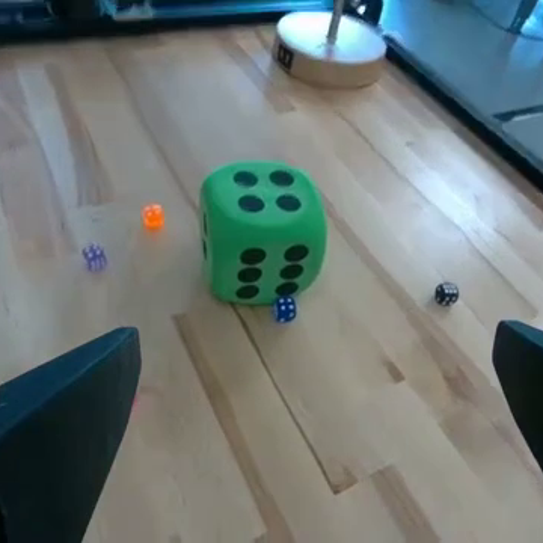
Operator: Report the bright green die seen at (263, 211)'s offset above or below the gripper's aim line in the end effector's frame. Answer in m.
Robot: Go 0.021 metres down.
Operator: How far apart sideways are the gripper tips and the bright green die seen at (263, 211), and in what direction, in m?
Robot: About 0.024 metres to the left.
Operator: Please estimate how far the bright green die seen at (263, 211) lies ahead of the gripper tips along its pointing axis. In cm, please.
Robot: Around 21.5 centimetres to go.
